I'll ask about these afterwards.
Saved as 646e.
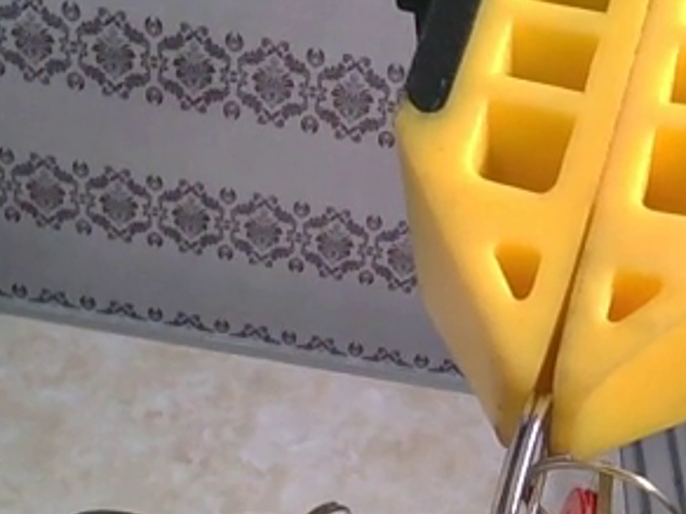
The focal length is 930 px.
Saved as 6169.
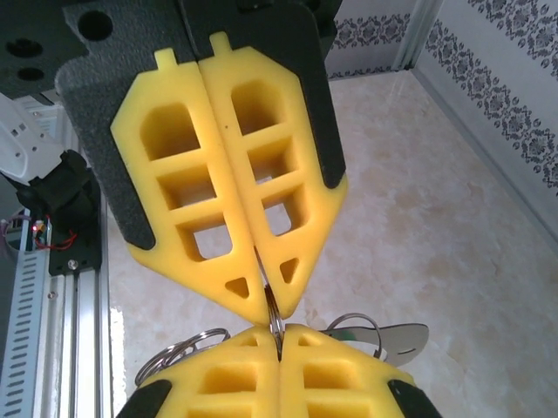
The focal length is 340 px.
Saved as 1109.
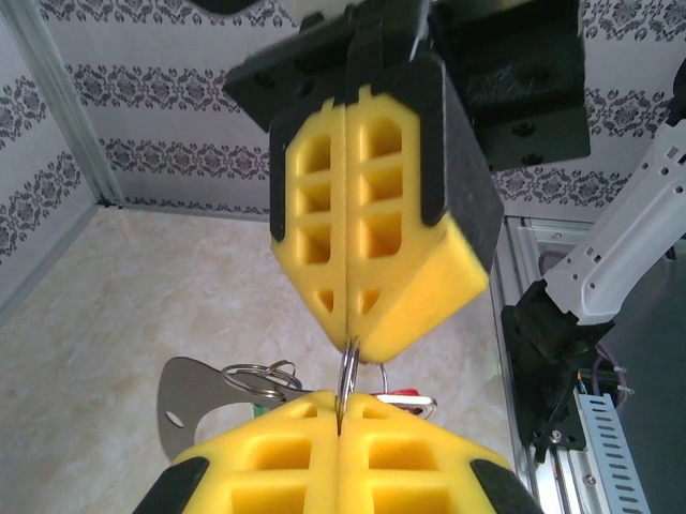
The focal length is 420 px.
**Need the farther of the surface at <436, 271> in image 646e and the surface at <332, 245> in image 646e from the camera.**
the surface at <332, 245> in image 646e

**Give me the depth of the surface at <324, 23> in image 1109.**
12.7 centimetres

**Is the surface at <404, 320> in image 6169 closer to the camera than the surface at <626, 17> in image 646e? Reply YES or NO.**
NO

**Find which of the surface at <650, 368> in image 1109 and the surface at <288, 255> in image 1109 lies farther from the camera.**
the surface at <650, 368> in image 1109

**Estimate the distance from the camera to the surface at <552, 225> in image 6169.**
59.9 centimetres

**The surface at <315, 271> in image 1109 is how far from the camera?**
10.6 centimetres

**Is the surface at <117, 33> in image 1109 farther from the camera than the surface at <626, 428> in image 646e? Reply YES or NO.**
YES

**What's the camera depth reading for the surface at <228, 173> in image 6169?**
7.5 centimetres

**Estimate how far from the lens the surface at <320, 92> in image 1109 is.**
12.0 centimetres

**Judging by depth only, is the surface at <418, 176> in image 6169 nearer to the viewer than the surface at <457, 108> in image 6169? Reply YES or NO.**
YES

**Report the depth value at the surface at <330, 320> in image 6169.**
48.9 centimetres

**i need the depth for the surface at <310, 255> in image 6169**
8.5 centimetres

